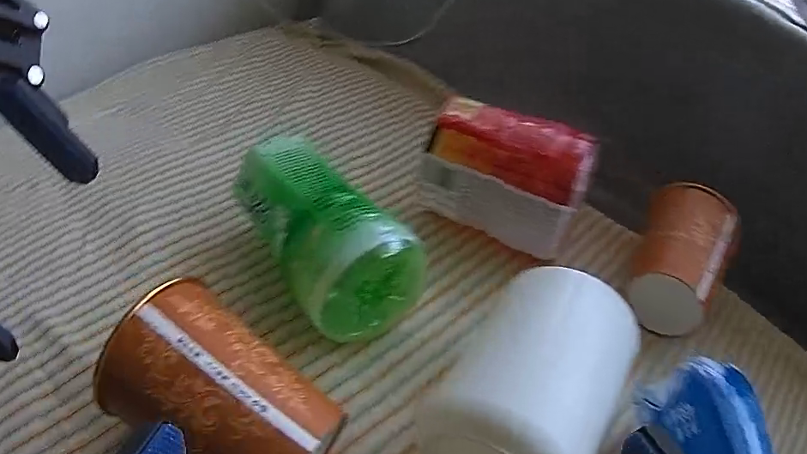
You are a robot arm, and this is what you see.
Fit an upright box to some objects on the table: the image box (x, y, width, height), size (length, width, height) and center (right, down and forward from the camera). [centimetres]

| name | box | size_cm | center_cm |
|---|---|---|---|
| green plastic bottle | [233, 136, 193, 206] | [11.8, 5.7, 6.0] | [-4.9, 0.6, 27.2] |

